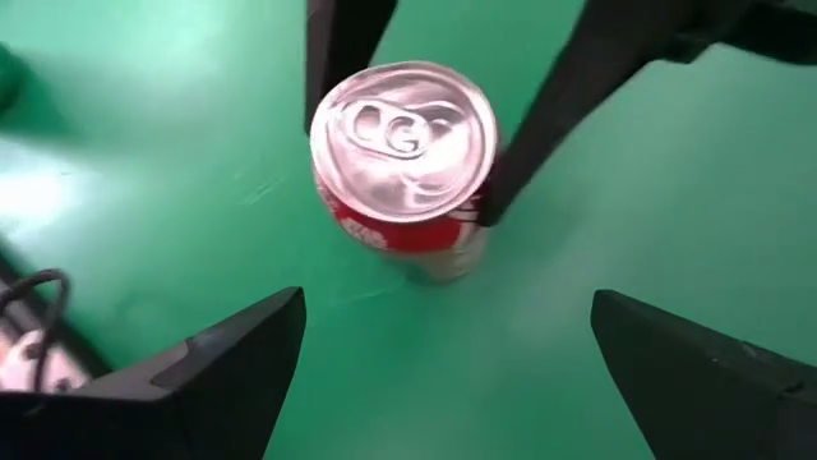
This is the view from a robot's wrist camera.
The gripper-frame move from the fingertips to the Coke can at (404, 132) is 1.3 centimetres left, 4.2 centimetres up and 2.9 centimetres forward.
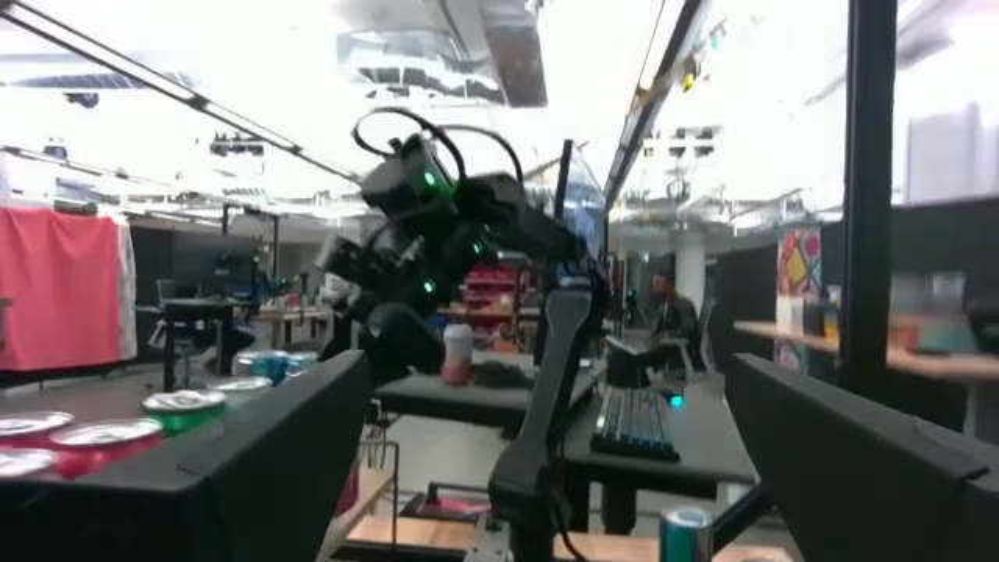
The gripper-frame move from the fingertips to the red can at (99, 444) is 24.8 centimetres left, 13.2 centimetres down and 14.6 centimetres forward.
